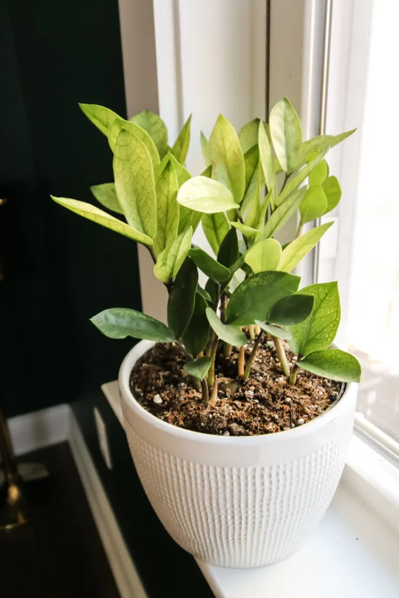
The distance between the lens and the white ceramic pot is 18.3 in.
Taking depth into account, the potted plant seen at <228, 334> and the white ceramic pot seen at <238, 479> are 3.9 in apart.
Judging by eye, the potted plant seen at <228, 334> is 18.1 in from the camera.
The depth of the pot rim is 18.2 in.
The camera is separated from the green leaf seen at <135, 183> by 18.5 in.
The zz plant seen at <229, 234> sits 19.9 in from the camera.
